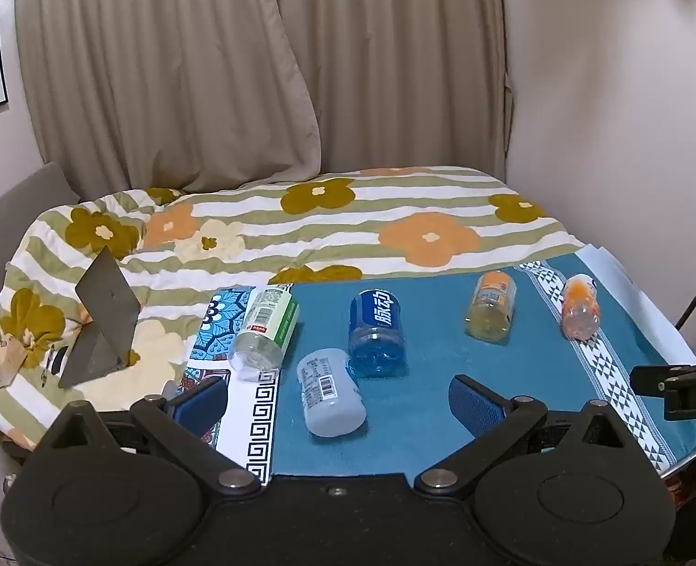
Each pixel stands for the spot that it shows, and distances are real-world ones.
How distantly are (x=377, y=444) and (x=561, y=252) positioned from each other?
0.73 meters

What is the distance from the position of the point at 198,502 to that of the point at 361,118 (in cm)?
150.6

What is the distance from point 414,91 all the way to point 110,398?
1.49m

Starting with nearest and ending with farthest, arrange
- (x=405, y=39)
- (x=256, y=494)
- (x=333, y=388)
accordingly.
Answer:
(x=256, y=494), (x=333, y=388), (x=405, y=39)

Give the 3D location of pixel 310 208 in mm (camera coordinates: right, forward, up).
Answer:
(-123, 1120, 248)

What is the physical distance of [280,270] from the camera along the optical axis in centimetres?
89.3

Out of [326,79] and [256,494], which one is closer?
[256,494]

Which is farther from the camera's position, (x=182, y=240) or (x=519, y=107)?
(x=519, y=107)

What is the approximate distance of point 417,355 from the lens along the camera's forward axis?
402mm

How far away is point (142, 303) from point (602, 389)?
3.403ft

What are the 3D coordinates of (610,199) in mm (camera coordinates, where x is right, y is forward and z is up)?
(813, 816, 269)

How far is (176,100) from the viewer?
118.9 centimetres

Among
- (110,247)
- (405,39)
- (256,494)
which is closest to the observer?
(256,494)

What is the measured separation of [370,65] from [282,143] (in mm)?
491

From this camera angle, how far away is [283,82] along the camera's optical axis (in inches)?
43.44

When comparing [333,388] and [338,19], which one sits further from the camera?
[338,19]

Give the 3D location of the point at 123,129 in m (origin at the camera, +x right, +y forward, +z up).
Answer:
(-0.975, 1.168, 0.691)

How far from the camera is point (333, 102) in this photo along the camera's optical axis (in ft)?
4.24

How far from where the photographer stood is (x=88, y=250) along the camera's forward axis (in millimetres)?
916

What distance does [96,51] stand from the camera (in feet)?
3.05

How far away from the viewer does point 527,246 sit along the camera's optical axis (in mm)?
842

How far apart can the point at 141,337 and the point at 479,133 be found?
60.10 inches

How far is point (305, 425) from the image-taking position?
0.34 metres
